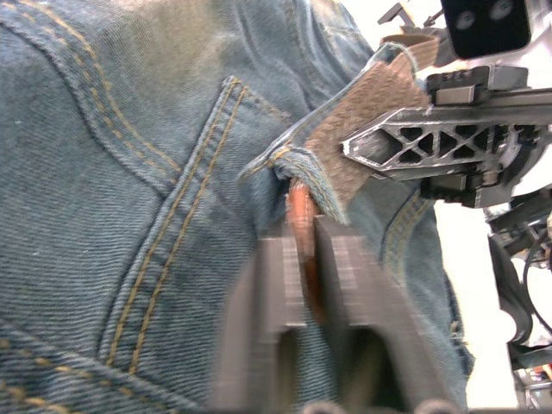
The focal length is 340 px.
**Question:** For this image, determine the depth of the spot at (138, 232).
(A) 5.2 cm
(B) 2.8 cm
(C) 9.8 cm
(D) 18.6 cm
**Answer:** C

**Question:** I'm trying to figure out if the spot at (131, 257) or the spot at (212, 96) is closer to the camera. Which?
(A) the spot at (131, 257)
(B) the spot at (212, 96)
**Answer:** A

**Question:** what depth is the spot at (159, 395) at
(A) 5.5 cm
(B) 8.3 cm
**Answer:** B

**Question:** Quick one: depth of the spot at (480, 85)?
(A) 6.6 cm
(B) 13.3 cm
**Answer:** B

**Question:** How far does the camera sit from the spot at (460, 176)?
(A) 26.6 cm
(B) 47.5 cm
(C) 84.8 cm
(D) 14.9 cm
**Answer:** D

